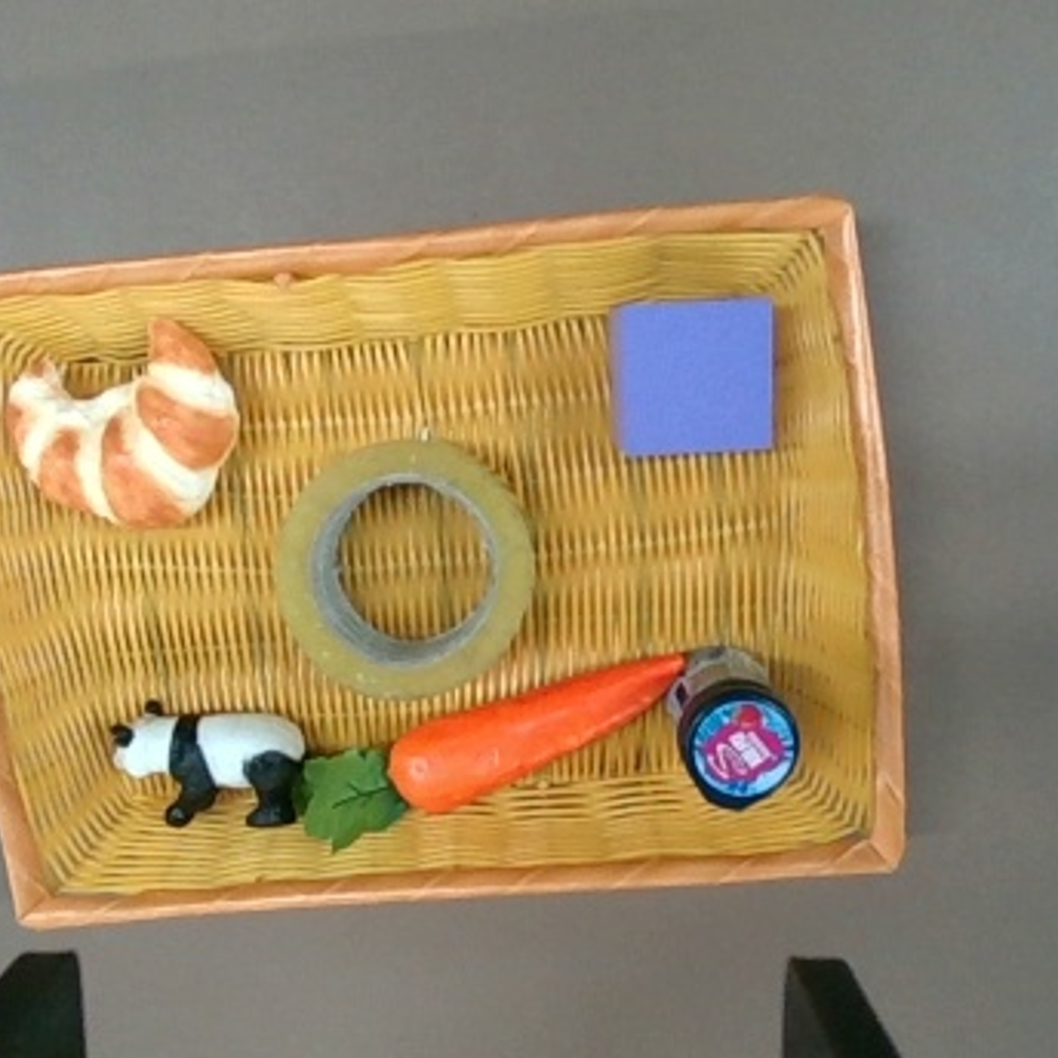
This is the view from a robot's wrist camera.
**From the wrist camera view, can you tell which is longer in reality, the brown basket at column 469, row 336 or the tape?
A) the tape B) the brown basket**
B) the brown basket

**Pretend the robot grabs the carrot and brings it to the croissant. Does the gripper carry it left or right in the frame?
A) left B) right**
A) left

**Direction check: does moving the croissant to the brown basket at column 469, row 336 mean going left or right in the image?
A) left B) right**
B) right

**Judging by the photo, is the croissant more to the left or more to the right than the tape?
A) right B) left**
B) left

